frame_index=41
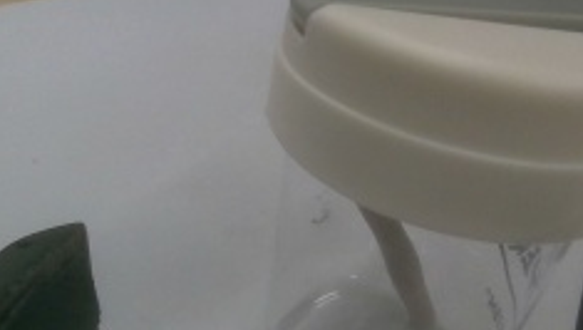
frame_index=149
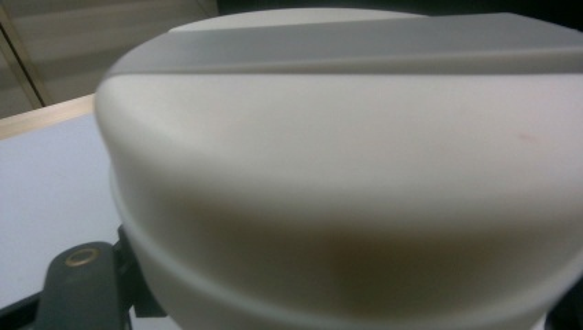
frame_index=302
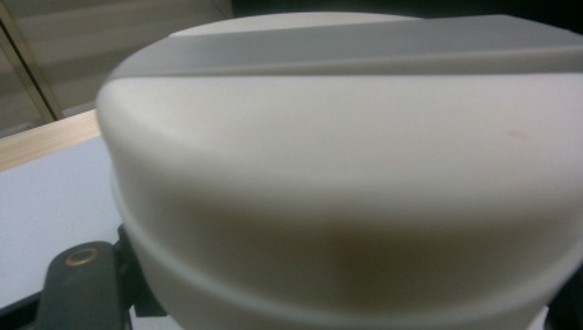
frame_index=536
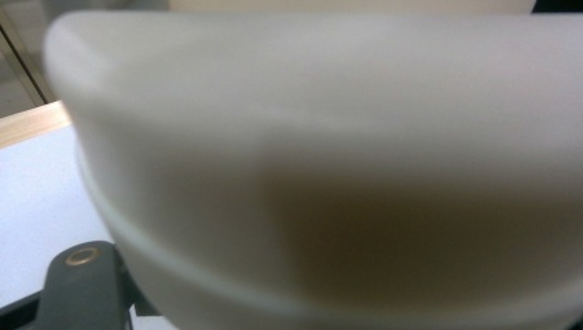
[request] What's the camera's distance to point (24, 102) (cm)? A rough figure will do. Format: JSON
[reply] {"answer_cm": 109}
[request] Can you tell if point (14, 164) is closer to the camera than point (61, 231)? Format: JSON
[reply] {"answer": false}
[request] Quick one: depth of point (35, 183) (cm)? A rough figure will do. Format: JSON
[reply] {"answer_cm": 18}
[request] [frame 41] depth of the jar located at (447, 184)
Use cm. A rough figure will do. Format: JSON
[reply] {"answer_cm": 10}
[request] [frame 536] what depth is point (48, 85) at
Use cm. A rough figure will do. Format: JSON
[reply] {"answer_cm": 112}
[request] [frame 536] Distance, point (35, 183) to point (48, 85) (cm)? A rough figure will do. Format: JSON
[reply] {"answer_cm": 125}
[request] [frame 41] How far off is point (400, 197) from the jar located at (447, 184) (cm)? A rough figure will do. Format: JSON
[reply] {"answer_cm": 1}
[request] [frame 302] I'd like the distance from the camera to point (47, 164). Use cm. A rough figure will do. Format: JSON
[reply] {"answer_cm": 21}
